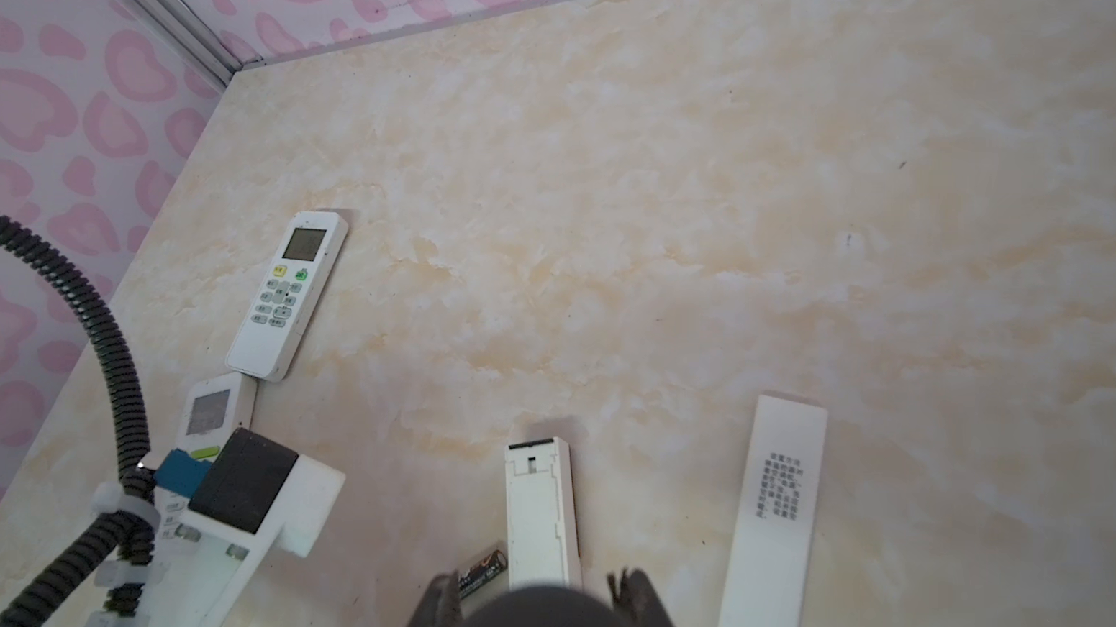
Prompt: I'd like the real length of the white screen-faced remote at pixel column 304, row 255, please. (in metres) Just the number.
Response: 0.13

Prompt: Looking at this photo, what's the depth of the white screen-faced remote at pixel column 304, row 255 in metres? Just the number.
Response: 0.38

